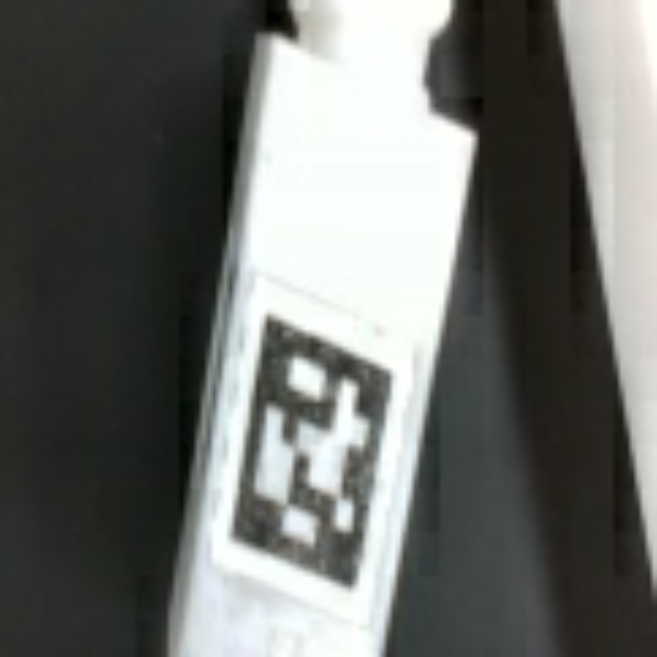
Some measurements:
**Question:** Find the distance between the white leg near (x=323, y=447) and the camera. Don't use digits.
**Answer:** Five inches.

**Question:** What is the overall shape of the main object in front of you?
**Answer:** A long straight bar with a narrower neck at the top

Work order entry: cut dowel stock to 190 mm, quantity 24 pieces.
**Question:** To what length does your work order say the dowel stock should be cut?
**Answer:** The dowel stock should be cut to 190 mm.

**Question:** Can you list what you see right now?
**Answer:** I see a white part with a black-and-white tag on it, a dark background, and a pale strip along the right edge.

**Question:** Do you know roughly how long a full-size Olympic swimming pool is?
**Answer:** 50 metres

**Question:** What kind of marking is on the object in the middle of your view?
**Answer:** A blocky black-and-white fiducial tag

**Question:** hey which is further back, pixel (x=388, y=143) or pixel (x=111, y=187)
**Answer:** Pixel (x=111, y=187).

